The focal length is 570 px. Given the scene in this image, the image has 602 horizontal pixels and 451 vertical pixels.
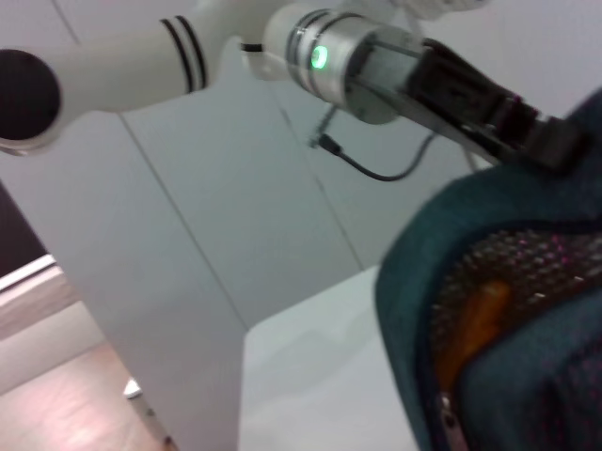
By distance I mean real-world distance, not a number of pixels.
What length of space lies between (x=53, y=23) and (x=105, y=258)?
62.3 centimetres

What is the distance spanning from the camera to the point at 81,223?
5.143 ft

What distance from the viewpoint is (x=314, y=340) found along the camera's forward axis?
62.5 centimetres

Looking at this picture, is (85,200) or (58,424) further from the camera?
(58,424)

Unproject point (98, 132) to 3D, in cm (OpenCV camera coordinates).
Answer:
(-55.2, -24.9, 151.4)

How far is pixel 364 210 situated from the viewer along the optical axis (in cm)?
157.1

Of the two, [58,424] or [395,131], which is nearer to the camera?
[395,131]

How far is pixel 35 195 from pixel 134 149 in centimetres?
29.9

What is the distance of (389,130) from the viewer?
151.2cm

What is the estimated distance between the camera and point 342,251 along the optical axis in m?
1.601

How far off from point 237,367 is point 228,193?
0.526 metres

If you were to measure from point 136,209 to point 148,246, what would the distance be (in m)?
0.107

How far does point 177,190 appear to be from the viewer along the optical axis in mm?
1553

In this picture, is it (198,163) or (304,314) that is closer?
(304,314)

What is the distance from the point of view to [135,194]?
155.4 centimetres

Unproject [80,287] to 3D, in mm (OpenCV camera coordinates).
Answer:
(-638, 169, 1613)

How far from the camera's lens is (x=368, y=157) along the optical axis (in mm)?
1532

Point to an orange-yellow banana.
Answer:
[475,324]
